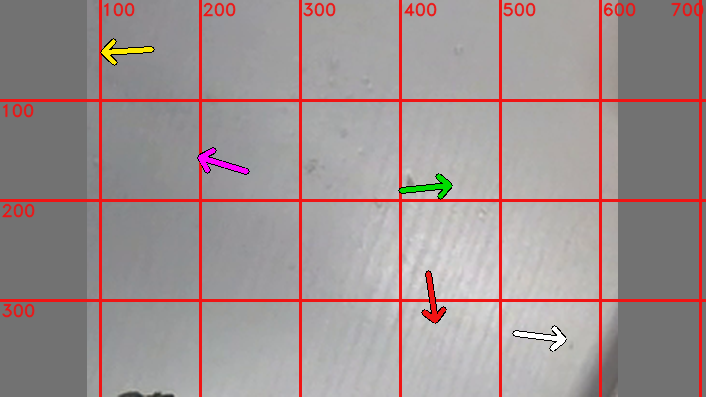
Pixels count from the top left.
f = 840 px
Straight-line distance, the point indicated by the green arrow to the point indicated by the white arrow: 7 cm.
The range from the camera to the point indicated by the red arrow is 30 cm.
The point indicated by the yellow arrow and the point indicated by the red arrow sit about 14 cm from each other.
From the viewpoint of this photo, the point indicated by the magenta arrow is 29 cm away.
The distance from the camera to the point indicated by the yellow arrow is 28 cm.
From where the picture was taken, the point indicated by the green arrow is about 30 cm away.
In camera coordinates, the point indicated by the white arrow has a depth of 31 cm.
